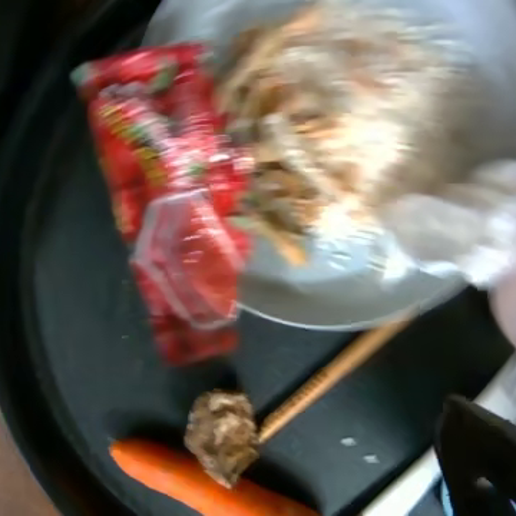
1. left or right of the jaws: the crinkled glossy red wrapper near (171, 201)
Left
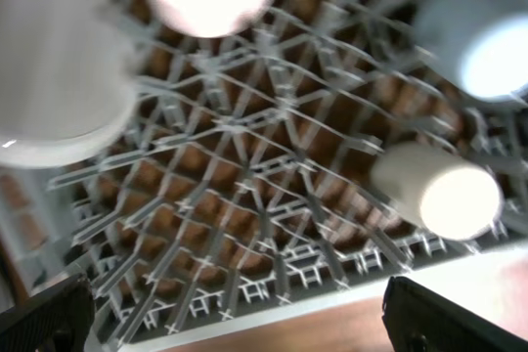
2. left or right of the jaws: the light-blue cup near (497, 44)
Right
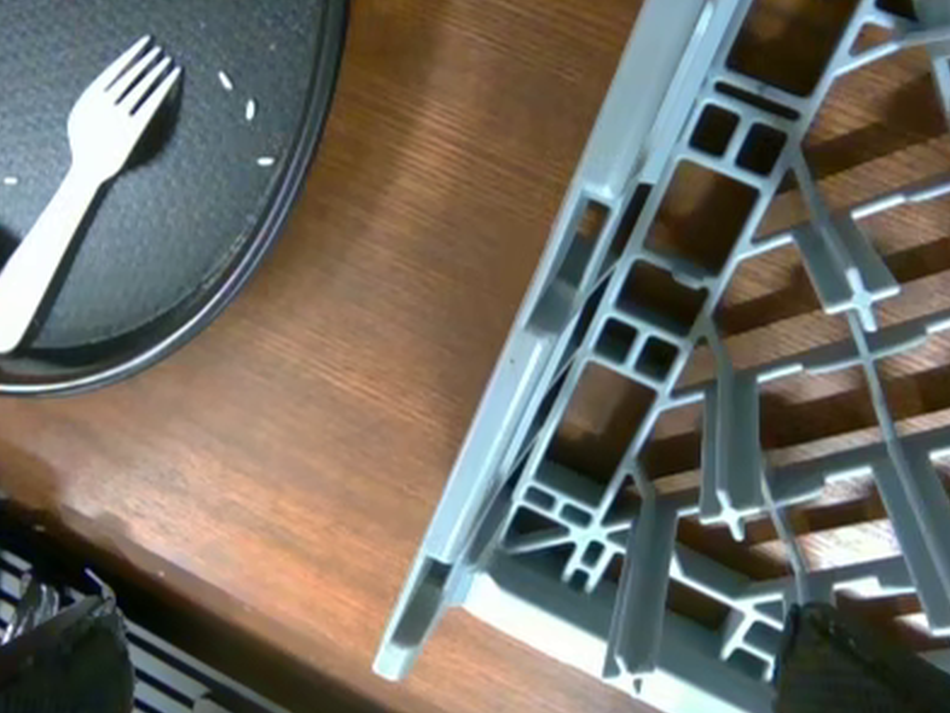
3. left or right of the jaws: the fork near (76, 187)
Left
